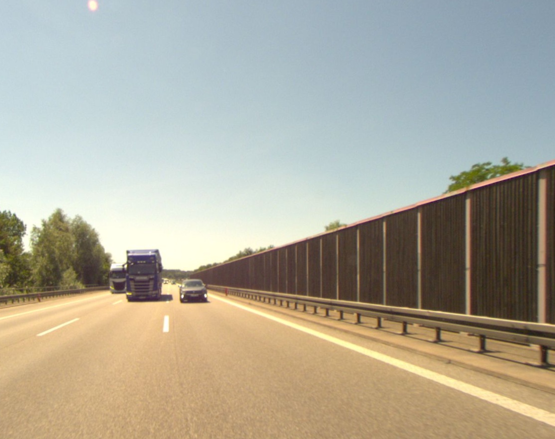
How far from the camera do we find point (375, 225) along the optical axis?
15.9 meters

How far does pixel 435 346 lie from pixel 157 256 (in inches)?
1022

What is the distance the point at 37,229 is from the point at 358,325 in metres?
54.0

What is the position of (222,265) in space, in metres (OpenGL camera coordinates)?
(-7.49, -5.99, -58.03)

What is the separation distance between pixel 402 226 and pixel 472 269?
3.24 metres

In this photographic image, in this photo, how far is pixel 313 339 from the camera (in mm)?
11666

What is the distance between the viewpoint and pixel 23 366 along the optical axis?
789cm

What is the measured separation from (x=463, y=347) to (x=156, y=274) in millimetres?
25810

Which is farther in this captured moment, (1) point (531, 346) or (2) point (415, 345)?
(2) point (415, 345)

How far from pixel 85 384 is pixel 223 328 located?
8038mm

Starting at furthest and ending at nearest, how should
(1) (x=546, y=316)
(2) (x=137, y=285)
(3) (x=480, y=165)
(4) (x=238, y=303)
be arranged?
(3) (x=480, y=165)
(2) (x=137, y=285)
(4) (x=238, y=303)
(1) (x=546, y=316)

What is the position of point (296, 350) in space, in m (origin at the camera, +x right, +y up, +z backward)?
(0.35, -2.91, -9.99)

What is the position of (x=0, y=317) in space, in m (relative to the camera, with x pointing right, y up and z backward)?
(-13.70, -4.66, -19.57)

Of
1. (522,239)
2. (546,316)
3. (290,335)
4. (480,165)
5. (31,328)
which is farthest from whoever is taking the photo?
(480,165)

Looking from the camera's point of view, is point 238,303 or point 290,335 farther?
point 238,303

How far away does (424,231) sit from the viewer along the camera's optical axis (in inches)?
514

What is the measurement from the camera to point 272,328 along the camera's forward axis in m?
14.3

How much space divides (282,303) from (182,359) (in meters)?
14.4

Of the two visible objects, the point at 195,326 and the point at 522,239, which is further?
the point at 195,326

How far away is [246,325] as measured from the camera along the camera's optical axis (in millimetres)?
15259

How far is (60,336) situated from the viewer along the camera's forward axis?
1239 cm

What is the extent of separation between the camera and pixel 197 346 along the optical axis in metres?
10.6

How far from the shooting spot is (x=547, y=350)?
22.8 ft
